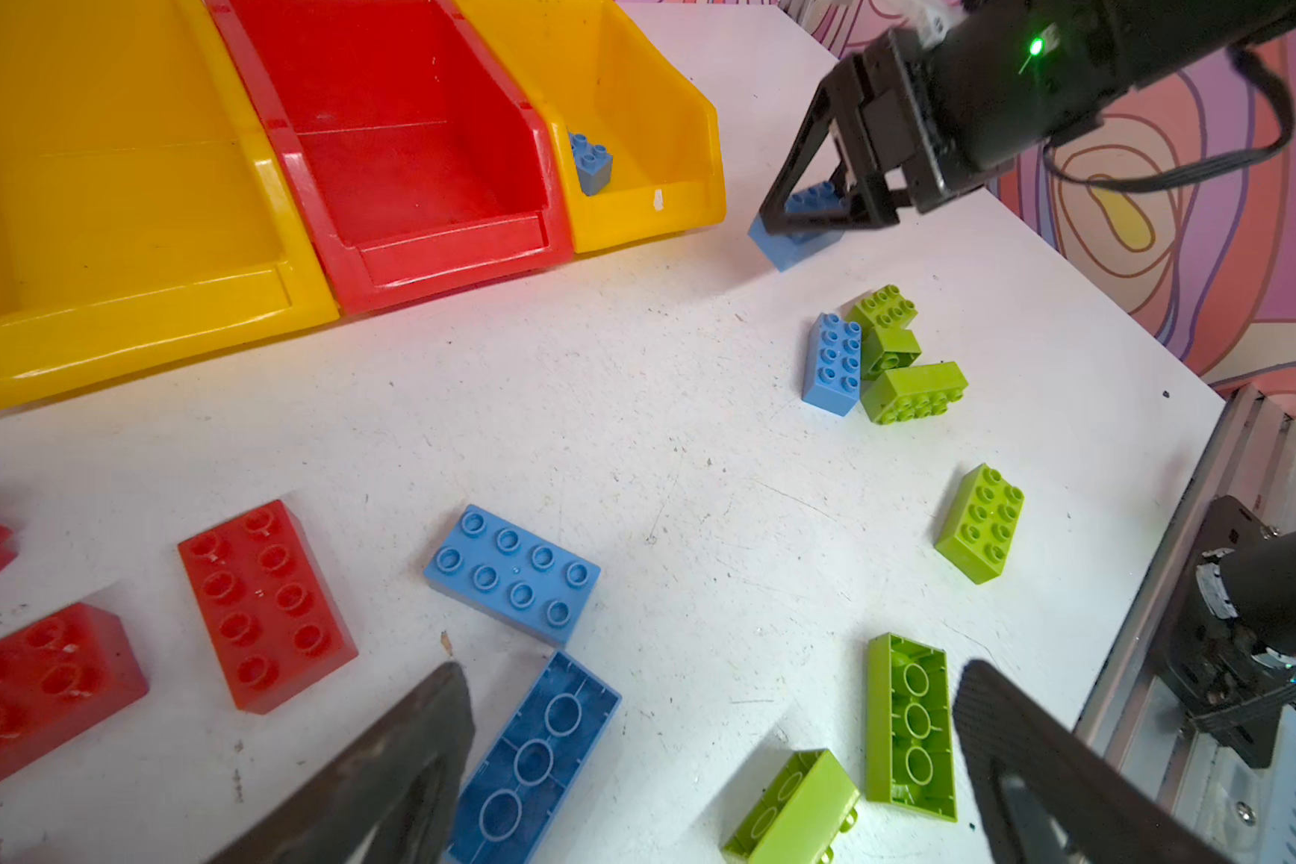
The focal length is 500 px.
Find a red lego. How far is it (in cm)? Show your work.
Location: (268, 607)
Edges: (226, 523), (301, 690)
Size in the image = √((301 - 226)² + (690 - 523)²) = 183 px
Actual size ≈ 6.6 cm
Depth = focal length · actual size / size in the image = 500 · 6.6 / 183 = 18.0 cm
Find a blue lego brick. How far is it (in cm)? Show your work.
Location: (522, 781)
Edges: (492, 747), (568, 790)
Size in the image = √((568 - 492)² + (790 - 747)²) = 87 px
Actual size ≈ 3.1 cm
Depth = focal length · actual size / size in the image = 500 · 3.1 / 87 = 17.8 cm
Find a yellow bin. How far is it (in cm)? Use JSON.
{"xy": [596, 78], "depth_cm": 40.8}
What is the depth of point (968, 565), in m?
0.29
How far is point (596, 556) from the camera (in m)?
0.24
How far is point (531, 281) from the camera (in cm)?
31.6
